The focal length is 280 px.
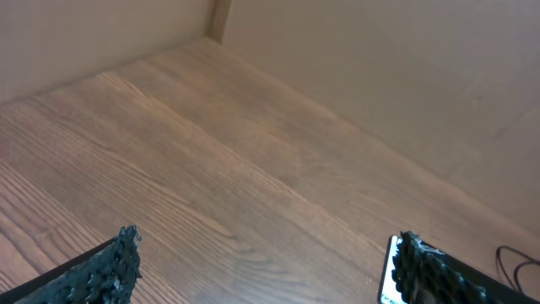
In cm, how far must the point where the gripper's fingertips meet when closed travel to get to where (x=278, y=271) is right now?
38.2

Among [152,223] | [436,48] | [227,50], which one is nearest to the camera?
[152,223]

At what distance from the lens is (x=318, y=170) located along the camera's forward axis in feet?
2.113

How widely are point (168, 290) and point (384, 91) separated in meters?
0.697

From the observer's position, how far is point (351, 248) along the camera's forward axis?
1.708ft

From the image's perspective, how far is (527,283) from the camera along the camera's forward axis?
2.036 feet

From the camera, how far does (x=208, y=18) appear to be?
894 mm

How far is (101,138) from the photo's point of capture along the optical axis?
0.500 meters

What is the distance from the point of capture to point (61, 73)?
54.4 cm

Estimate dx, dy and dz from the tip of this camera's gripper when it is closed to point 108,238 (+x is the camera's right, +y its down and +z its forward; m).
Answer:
(-0.231, 0.089, 0.294)

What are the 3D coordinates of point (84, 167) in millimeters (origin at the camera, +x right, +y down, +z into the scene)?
(-308, 25, 449)

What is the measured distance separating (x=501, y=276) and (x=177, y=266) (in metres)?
0.695

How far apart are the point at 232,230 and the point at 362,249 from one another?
0.841 ft

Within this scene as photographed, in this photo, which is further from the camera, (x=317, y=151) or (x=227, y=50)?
(x=227, y=50)

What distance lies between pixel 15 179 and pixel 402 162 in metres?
0.853

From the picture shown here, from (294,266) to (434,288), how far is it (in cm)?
40.8

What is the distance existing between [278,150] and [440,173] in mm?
514

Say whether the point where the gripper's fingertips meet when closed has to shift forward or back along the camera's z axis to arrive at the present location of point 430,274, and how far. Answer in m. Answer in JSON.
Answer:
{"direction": "back", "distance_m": 0.017}

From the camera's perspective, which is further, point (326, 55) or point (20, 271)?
point (326, 55)

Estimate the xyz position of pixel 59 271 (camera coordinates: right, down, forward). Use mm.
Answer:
(-52, 29, 66)

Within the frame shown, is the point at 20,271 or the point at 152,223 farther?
the point at 152,223

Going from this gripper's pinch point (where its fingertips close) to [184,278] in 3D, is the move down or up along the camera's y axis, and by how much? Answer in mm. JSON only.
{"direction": "down", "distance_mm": 145}

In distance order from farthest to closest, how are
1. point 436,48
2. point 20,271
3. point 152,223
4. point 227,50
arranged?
point 227,50, point 436,48, point 152,223, point 20,271

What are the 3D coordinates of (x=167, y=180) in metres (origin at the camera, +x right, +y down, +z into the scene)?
(-0.184, 0.049, 0.487)

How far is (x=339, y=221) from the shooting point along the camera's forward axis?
557 mm

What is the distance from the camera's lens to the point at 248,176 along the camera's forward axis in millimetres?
559

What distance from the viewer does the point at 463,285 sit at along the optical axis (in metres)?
0.066
